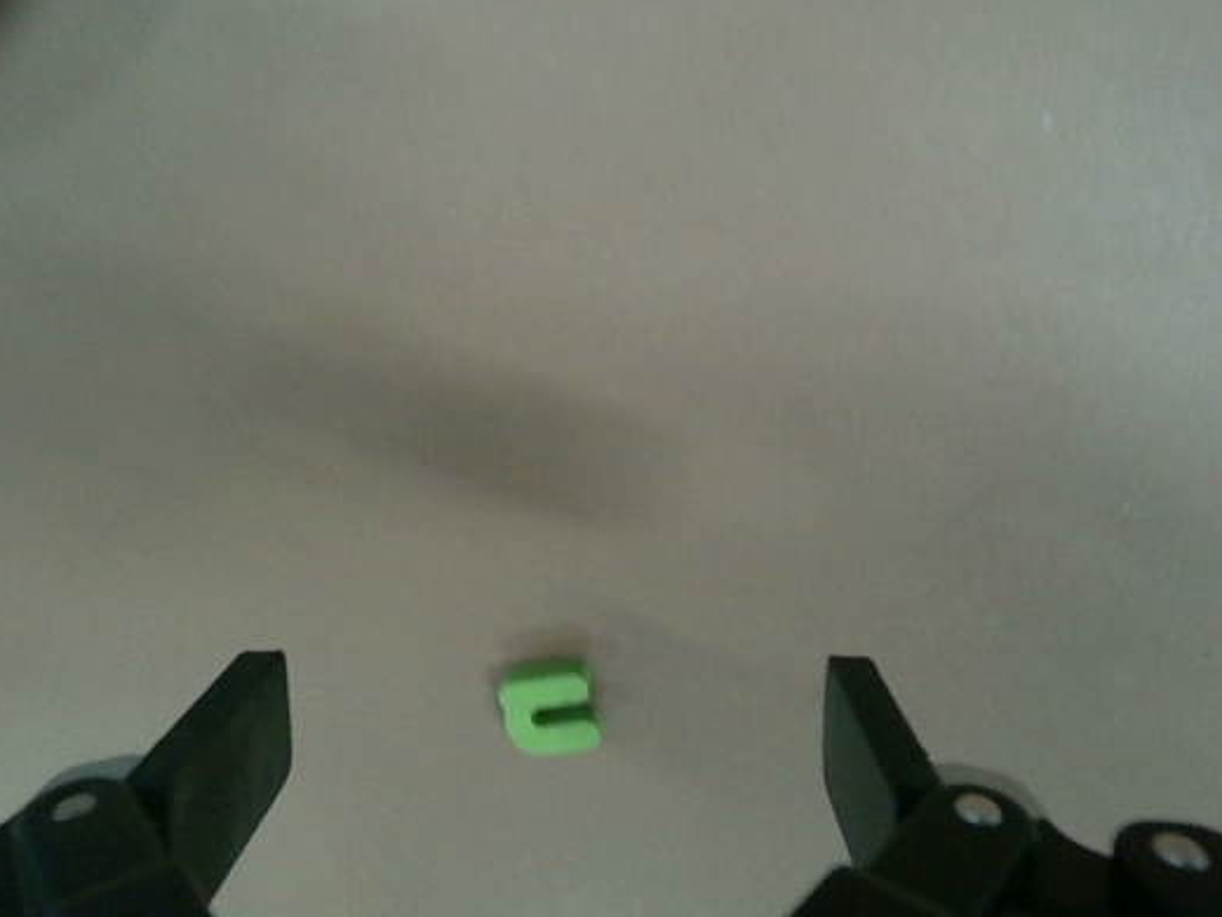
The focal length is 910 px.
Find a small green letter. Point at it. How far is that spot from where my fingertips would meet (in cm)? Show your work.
Where the fingertips would meet: pixel (556, 707), depth ≈ 16.4 cm
Small green letter: pixel (546, 694), depth ≈ 23.7 cm
Ahead = object depth - fingertip depth = 23.7 - 16.4 = 7.3 cm
Right of the fingertips ≈ -0.7 cm
Down from the fingertips ≈ 2.4 cm
Distance = √(ahead² + right² + down²) = √(7.3² + (-0.7)² + 2.4²) = 7.7 cm
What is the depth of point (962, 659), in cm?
23.8
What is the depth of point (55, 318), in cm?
22.3
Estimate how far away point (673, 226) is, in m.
0.212
